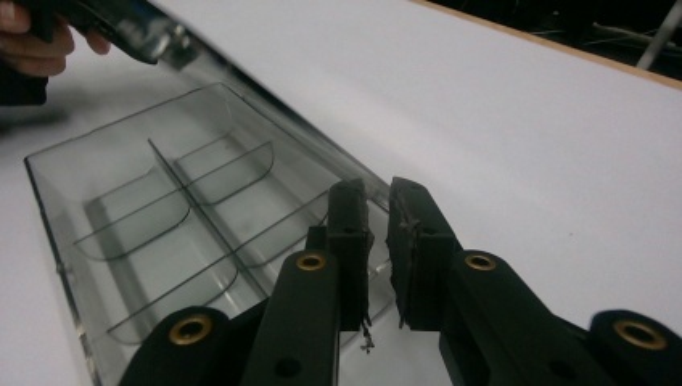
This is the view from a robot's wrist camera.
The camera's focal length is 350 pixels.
* **the box located at (161, 209) depth from viewpoint:** 21.9 cm
* **pixel (681, 266) depth from viewpoint:** 18.1 cm
* **pixel (462, 147) depth from viewpoint:** 25.3 cm
* **pixel (644, 235) depth from viewpoint:** 19.5 cm
* **pixel (330, 301) depth from viewpoint:** 6.1 cm
